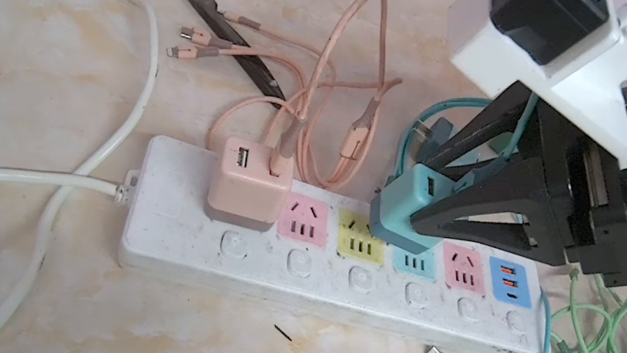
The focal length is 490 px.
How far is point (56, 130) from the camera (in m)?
0.309
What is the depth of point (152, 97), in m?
0.350
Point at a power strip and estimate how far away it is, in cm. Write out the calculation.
Position in the image: (453, 296)
Edge pixels: (130, 196), (541, 324)
Apparent size = √((541 - 130)² + (324 - 196)²) = 430 px
Physical size ≈ 29.5 cm
Depth = focal length · physical size / apparent size = 490 · 29.5 / 430 = 33.6 cm
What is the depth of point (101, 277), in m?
0.282
